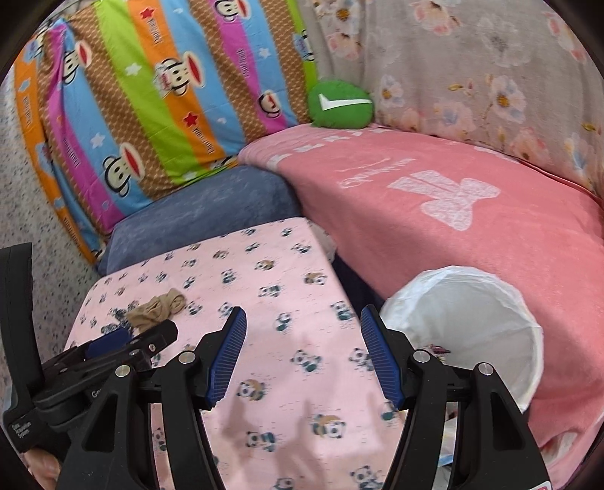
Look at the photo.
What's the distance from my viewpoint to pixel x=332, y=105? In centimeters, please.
103.0 cm
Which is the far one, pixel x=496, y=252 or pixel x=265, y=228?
pixel x=265, y=228
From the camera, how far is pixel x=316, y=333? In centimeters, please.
29.7 cm
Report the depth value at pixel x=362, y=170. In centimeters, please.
58.5 cm
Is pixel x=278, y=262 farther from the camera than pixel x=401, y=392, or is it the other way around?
pixel x=278, y=262
